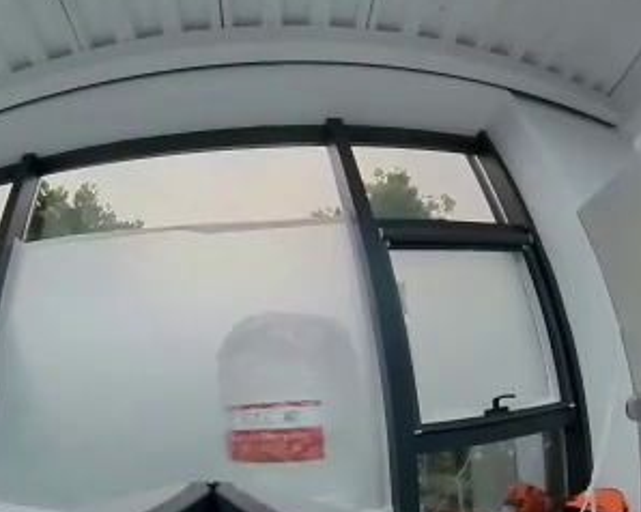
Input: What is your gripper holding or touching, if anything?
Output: Nothing that can be clearly seen.
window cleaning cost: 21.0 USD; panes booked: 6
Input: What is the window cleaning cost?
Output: The window cleaning cost is 21.0 USD.
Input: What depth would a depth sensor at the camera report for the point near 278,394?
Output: about 49.8 centimeters
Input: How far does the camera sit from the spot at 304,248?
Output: about 141.3 centimeters
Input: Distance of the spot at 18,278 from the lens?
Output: about 106.7 centimeters
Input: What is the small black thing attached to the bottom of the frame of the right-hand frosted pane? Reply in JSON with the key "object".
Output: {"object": "window handle"}
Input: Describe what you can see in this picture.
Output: A dark-framed window with mostly frosted panes fills the view, with treetops visible through the clear upper panes, a translucent item with a red and white label in front of the glass, and some orange items at the lower right.
